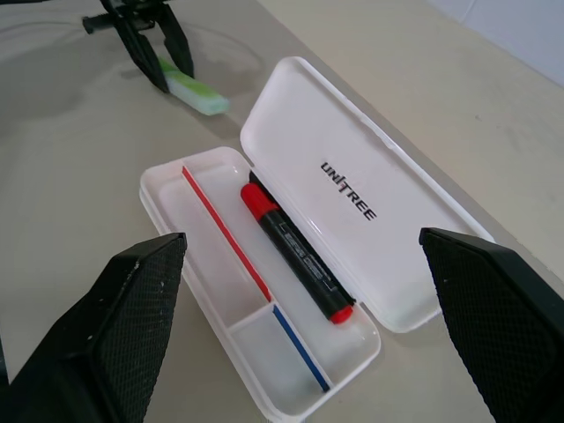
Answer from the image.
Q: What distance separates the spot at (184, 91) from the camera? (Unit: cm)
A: It's roughly 33.8 centimeters from the lens.
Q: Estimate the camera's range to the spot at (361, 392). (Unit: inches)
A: It's roughly 8.6 inches from the lens.
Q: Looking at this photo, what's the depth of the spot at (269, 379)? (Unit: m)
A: Looks like 0.210 meters.
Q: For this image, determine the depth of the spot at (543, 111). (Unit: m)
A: The depth is 0.541 meters.
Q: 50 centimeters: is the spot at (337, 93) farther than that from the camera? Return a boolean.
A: false
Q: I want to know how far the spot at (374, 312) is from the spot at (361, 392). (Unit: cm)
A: approx 5.4 centimeters
